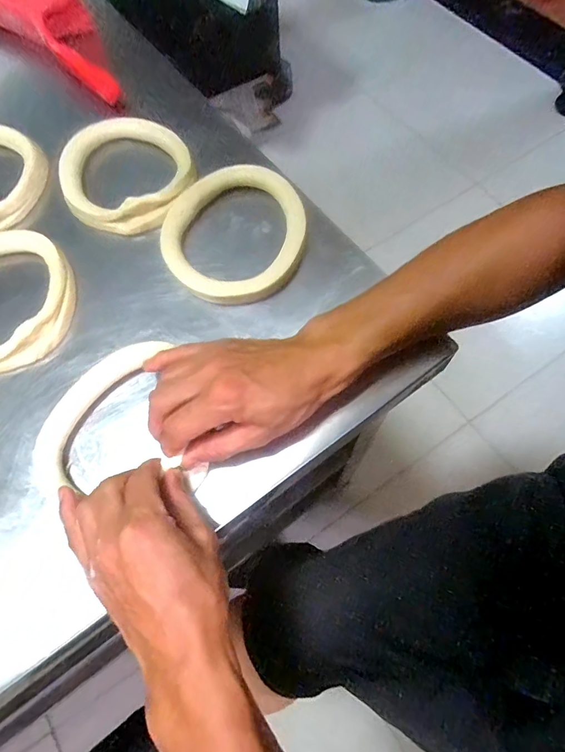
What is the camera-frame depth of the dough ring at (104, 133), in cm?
45.8
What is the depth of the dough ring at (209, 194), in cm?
42.9
